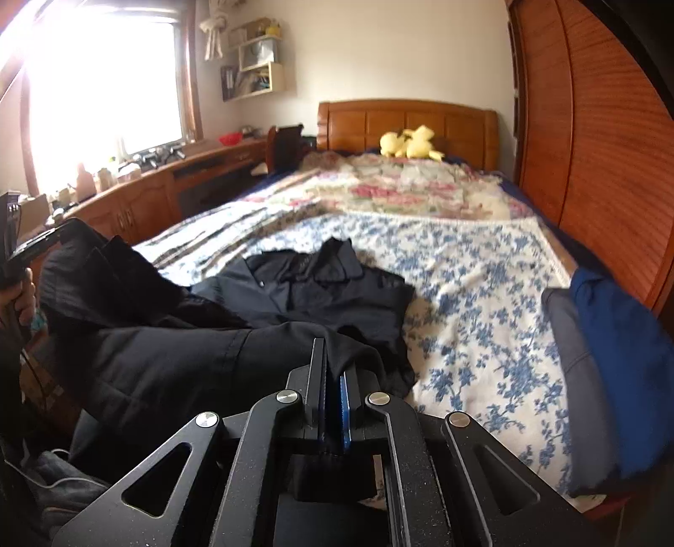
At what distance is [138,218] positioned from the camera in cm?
110.2

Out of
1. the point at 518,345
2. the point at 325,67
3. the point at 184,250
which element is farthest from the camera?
the point at 325,67

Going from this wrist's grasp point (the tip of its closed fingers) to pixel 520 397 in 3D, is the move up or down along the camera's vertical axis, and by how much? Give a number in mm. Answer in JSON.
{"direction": "down", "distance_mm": 125}

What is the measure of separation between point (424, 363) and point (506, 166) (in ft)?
6.757

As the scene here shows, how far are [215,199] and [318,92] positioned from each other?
1.280 m

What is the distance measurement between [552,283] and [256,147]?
218.4 centimetres

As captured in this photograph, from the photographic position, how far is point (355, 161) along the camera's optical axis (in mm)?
1643

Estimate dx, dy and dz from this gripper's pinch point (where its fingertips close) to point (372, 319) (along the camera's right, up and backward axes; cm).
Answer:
(6.7, -2.8, -27.6)

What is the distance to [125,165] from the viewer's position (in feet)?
3.722

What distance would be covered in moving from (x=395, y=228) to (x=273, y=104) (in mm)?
2056

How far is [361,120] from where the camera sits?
177.9 cm

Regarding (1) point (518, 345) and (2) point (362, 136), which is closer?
(1) point (518, 345)

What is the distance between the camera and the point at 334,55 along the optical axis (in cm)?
157.9

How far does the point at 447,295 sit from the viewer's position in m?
0.485

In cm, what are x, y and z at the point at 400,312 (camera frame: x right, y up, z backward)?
(12.0, -5.7, -42.3)

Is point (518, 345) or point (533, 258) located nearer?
point (518, 345)

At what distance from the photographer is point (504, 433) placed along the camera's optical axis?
219mm

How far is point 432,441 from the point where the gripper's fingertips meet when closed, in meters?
0.075

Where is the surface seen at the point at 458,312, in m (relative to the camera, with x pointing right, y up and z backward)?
(0.243, -0.063, -0.445)

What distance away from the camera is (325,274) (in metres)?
0.559

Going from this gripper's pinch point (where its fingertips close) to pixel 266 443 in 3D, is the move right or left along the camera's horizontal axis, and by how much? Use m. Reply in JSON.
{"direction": "left", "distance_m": 0.017}

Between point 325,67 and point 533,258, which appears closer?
point 533,258

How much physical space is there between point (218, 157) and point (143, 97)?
899 mm

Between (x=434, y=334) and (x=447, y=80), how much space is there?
2.043 meters

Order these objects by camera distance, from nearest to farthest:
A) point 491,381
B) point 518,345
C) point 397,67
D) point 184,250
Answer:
point 491,381 < point 518,345 < point 184,250 < point 397,67

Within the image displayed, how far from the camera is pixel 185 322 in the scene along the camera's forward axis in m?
0.268

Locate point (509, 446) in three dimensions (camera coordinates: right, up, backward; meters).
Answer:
(0.213, -0.198, -0.202)
